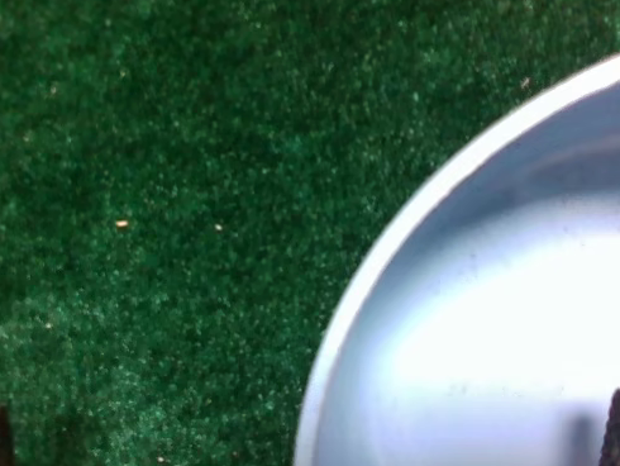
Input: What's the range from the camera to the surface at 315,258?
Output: 5.7 inches.
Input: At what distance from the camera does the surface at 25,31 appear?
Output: 5.6 inches.
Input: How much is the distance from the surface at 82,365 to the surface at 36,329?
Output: 0.5 inches.
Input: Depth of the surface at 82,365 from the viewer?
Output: 5.9 inches.
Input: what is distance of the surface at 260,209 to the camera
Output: 5.7 inches.
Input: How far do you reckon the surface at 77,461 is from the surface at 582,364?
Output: 3.9 inches.
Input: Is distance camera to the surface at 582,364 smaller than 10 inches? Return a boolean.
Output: True
